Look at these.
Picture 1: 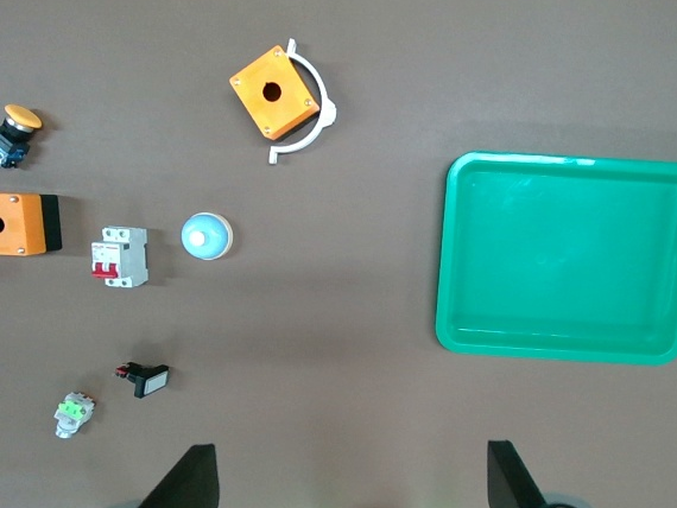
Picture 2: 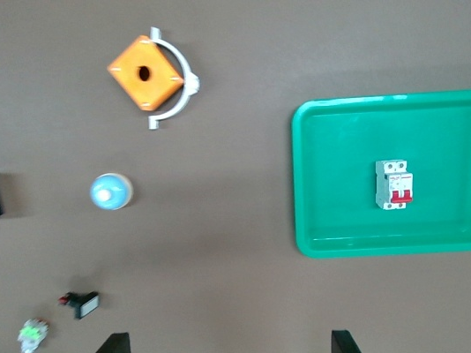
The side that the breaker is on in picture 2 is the right.
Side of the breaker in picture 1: left.
